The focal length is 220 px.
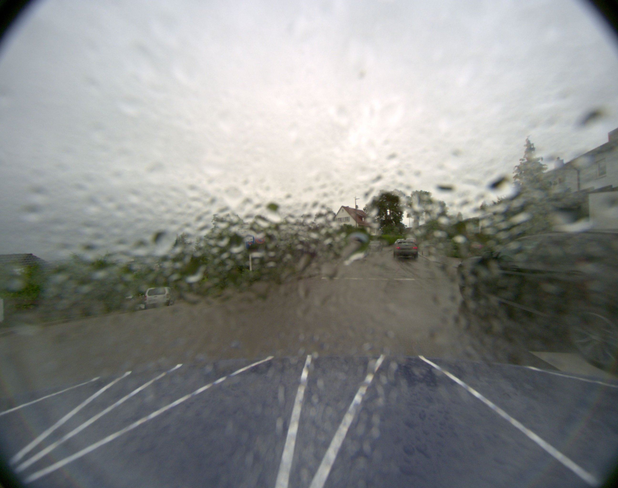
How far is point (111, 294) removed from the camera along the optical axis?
16.1 metres

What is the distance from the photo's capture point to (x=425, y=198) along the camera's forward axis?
260 feet

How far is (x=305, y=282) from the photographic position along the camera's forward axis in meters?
9.51

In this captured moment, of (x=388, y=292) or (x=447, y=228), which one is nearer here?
(x=388, y=292)

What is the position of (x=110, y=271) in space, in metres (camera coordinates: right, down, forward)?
(-13.92, 1.71, 15.09)

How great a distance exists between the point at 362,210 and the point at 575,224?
49393 millimetres

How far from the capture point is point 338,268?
1378 cm

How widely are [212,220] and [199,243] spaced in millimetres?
17235

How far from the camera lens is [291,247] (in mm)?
10624

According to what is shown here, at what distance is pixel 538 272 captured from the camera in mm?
3397

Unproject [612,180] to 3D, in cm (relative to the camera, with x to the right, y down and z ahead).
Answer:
(1996, -434, 1433)

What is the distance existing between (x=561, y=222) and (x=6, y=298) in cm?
2920

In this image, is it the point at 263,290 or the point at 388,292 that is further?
the point at 263,290

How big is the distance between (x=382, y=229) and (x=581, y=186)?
60.6 metres

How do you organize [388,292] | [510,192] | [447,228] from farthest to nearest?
[447,228] → [510,192] → [388,292]

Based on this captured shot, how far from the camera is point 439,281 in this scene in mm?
8882

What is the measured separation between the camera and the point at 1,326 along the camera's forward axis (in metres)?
7.75

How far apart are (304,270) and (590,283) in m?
10.7

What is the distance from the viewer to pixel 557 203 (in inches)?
636

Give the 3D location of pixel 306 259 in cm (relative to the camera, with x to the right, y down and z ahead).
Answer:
(-22, 78, 1325)

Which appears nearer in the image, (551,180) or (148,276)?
(551,180)

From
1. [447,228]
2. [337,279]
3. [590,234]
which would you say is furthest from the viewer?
[447,228]

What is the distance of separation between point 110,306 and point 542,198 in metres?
33.6
